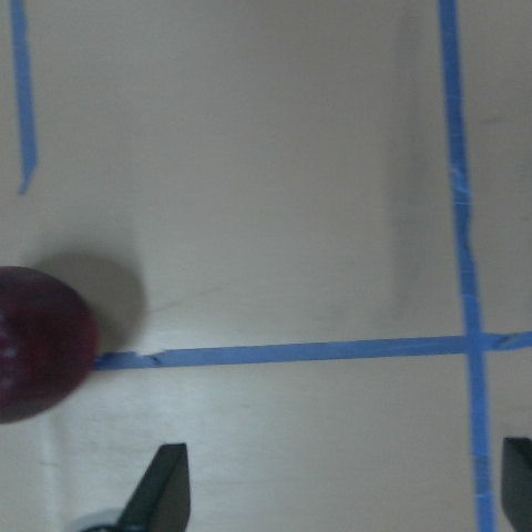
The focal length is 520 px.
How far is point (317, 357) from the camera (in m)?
0.29
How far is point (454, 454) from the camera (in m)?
0.29
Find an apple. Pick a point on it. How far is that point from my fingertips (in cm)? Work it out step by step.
Where the fingertips would meet: at (341, 451), depth ≈ 16.0 cm
Apple: at (21, 329), depth ≈ 25.0 cm
Ahead = object depth - fingertip depth = 25.0 - 16.0 = 9.0 cm
Right of the fingertips ≈ -14.9 cm
Down from the fingertips ≈ -2.7 cm
Distance = √(ahead² + right² + down²) = √(9.0² + (-14.9)² + (-2.7)²) = 17.6 cm
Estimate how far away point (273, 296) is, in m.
0.29
